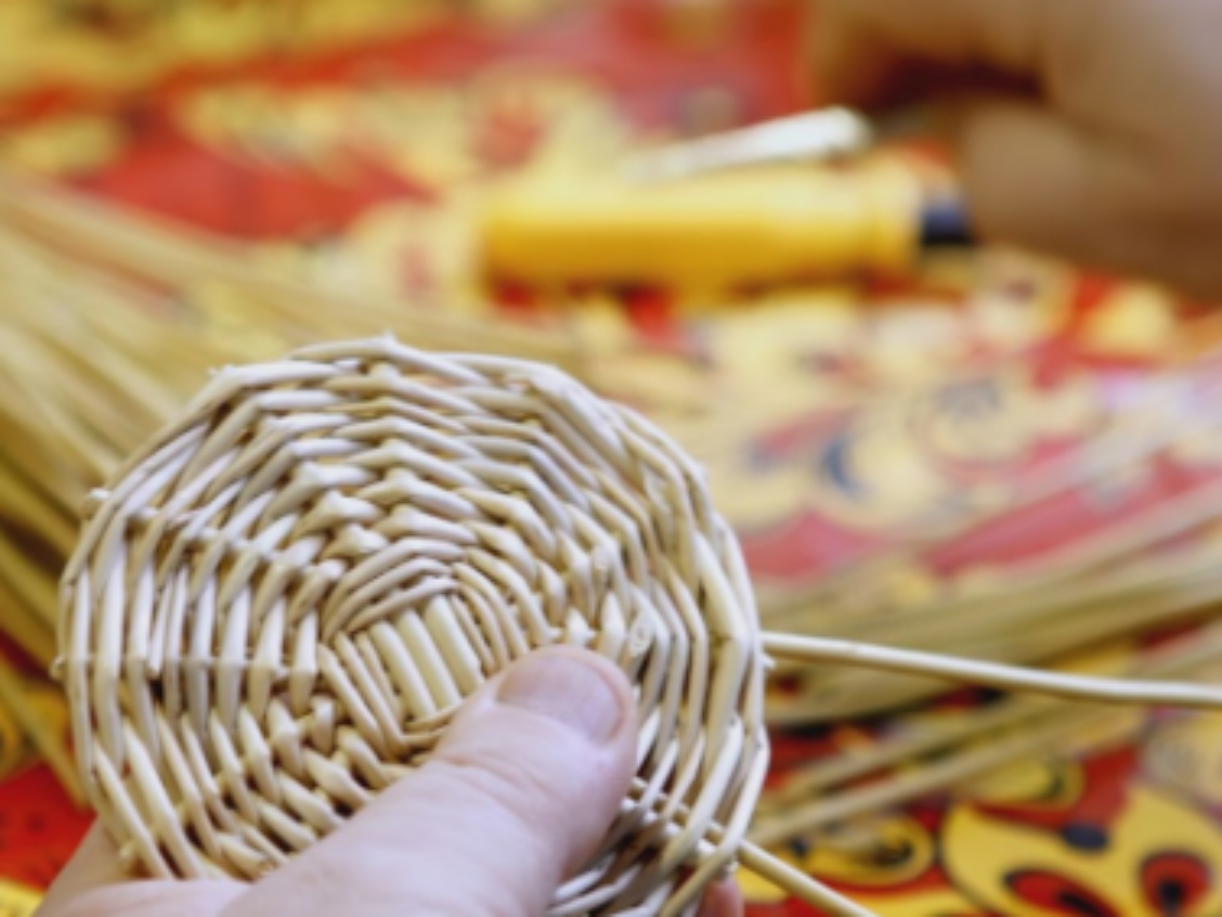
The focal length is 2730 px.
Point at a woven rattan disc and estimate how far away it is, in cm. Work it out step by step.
Pixel: (404, 616)
Opposite edges: (73, 570), (762, 681)
Span in the image = √((762 − 73)² + (681 − 570)²) = 698 px
True span ≈ 10.8 cm
Depth = focal length × true span / span in the image = 2730 × 10.8 / 698 = 42.2 cm
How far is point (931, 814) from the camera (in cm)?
55.2
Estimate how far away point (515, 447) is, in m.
0.435
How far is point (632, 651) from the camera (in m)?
0.418
